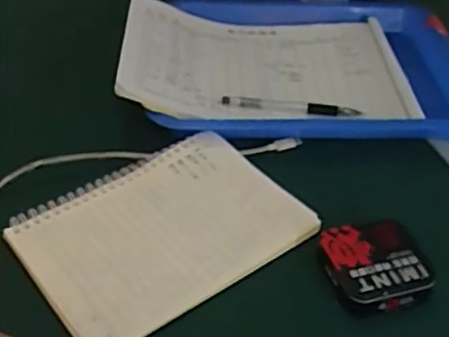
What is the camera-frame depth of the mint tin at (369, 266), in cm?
46.5
